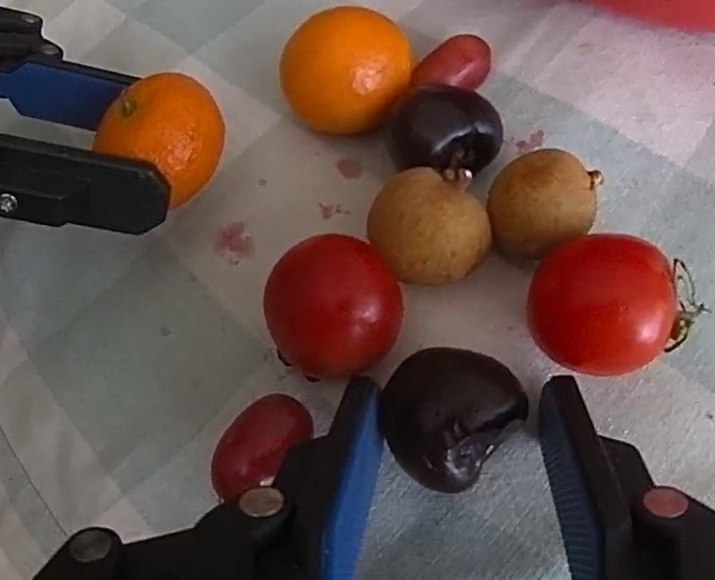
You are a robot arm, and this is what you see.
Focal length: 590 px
Say whether point column 460, row 170 sits closer to the lens than point column 282, row 0 does. Reply YES or NO.
Answer:
YES
depth from camera for point column 122, row 130
(in centimeters) No need to be exact. Just the number.
Answer:
14
how much farther is point column 207, row 42 compared to point column 192, row 148
(in centimeters) No need to be exact. Just the number.
Answer:
6
Range to point column 135, row 65 in centimeters? No need to be exact. Just the number.
Answer:
20
